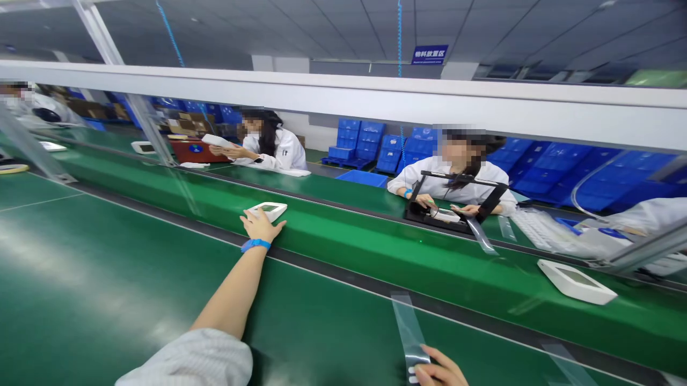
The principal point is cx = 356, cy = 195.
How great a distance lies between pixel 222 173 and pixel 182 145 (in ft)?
0.888

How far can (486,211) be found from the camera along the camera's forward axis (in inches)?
26.02

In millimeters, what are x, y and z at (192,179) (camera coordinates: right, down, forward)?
(-1067, -138, 1086)

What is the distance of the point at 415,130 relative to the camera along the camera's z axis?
298.6 cm

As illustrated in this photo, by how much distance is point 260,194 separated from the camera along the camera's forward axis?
113.0cm

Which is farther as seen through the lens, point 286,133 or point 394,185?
point 286,133

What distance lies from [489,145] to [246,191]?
137.6cm

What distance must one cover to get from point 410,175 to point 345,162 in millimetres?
3100

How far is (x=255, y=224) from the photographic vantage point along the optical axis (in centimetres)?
49.9

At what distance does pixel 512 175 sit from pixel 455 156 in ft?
12.370

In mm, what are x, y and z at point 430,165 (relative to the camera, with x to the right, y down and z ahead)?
(389, -202, 867)

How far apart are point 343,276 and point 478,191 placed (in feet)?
2.845

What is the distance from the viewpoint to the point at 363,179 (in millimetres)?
1828

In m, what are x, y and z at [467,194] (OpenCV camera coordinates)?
(0.589, -0.004, 0.882)

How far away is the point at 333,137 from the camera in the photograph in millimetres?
4326

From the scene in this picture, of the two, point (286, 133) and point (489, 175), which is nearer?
point (489, 175)

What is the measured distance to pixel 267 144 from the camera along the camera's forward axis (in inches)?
40.40

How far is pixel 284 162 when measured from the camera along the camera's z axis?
3.525ft

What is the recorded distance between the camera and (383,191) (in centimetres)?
103.4

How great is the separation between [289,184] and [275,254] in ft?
2.722

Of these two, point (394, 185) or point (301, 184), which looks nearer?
point (394, 185)
